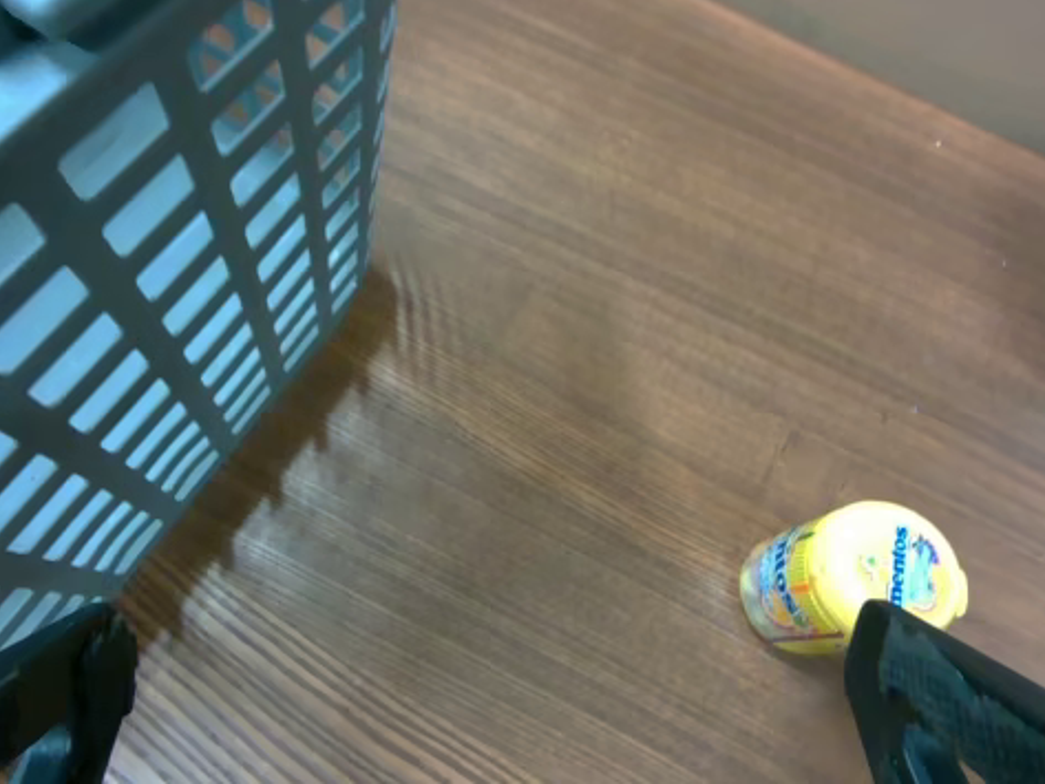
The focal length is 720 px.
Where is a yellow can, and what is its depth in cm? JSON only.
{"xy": [871, 553], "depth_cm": 27.3}
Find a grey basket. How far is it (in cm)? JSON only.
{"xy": [76, 257], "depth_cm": 15.3}
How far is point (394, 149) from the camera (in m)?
0.442
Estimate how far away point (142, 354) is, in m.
0.200
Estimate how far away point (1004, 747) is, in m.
0.067
